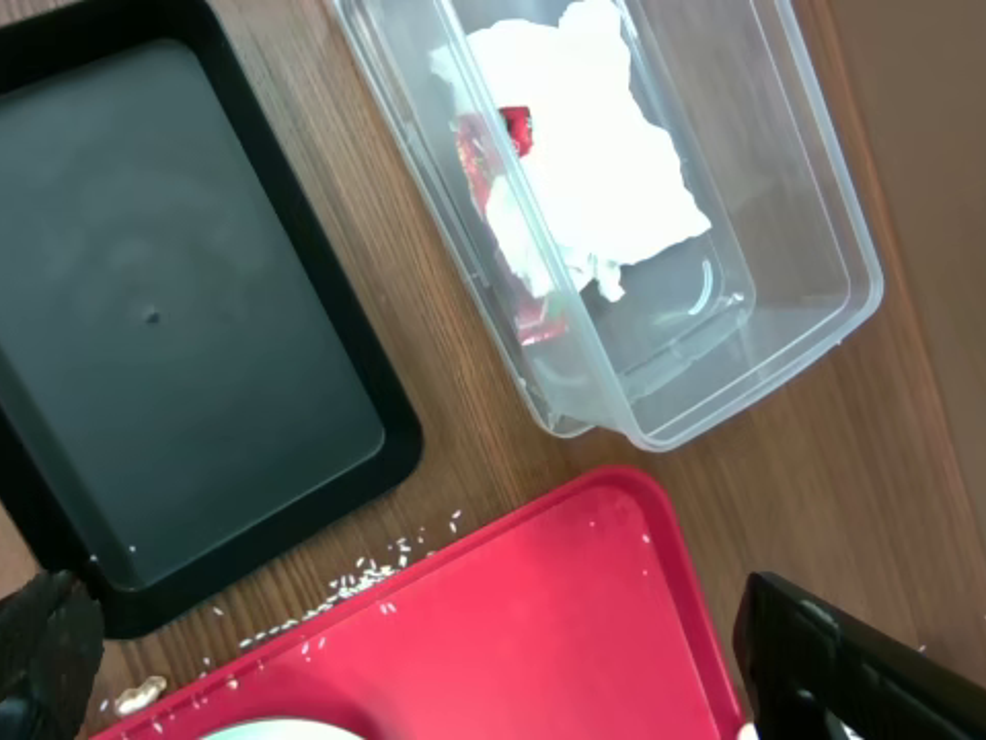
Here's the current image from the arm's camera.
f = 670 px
Quick one: gripper-relative move to the red serving tray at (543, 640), all three components?
=> Right by 0.079 metres / down by 0.263 metres / forward by 0.230 metres
